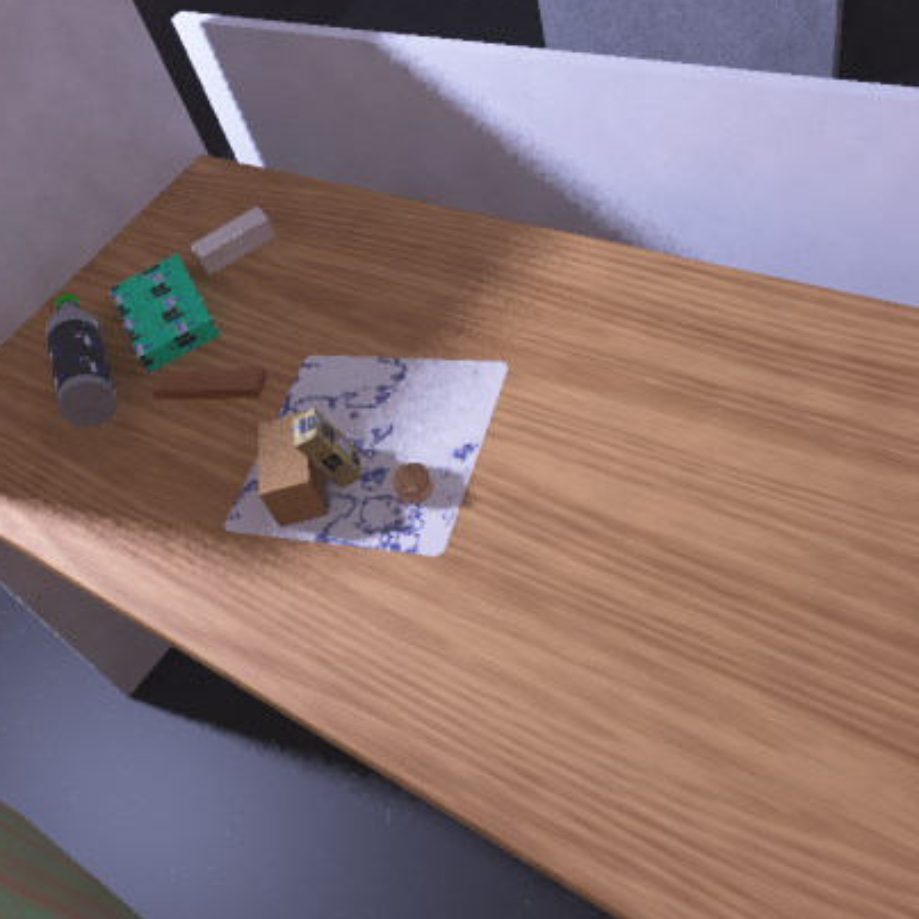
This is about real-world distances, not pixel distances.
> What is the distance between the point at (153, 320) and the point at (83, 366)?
125 mm.
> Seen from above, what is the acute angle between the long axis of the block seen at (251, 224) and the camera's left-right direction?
31°.
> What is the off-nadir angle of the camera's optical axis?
42°.
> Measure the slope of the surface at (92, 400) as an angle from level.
90°.
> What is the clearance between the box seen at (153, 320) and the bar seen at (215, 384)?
27 mm.
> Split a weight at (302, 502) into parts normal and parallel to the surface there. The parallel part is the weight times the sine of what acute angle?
90°.
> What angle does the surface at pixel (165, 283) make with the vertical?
90°.
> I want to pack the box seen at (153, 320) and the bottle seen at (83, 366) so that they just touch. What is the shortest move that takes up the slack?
31 mm.
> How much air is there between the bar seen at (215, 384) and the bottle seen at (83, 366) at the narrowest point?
42 mm.
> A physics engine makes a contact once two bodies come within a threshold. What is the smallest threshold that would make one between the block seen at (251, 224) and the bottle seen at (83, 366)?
161 mm.
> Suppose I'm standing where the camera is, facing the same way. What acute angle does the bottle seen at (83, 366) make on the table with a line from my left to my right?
68°.
